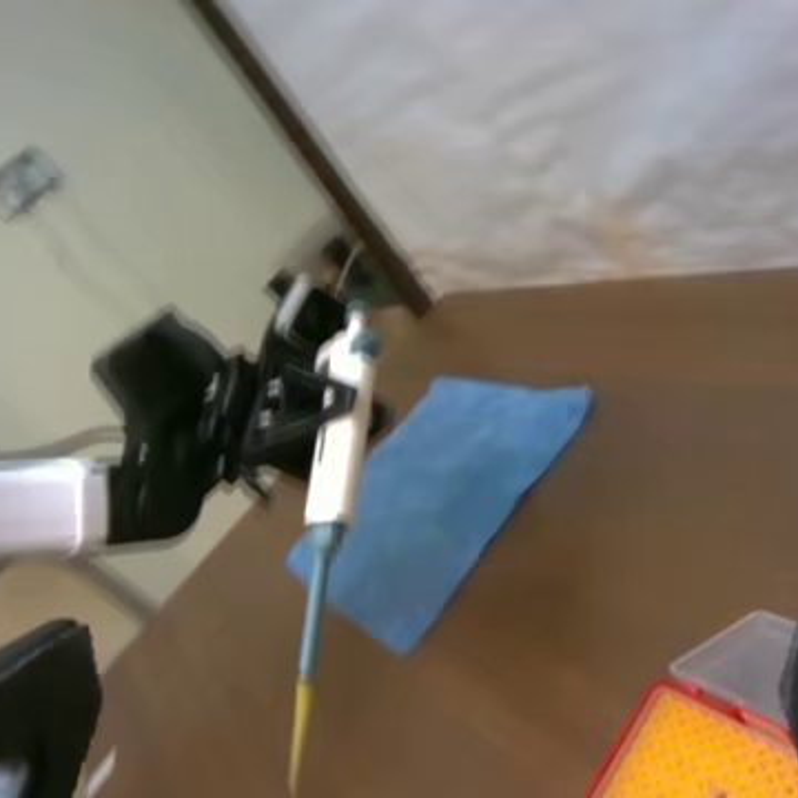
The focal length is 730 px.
1. What depth would a depth sensor at the camera report for the pipette at pixel (329, 468)? Round it.
Approximately 42 centimetres.
2. what's the side-to-side gap from the fingers to the pipette at pixel (329, 468)
Round it.
About 7 centimetres to the left.
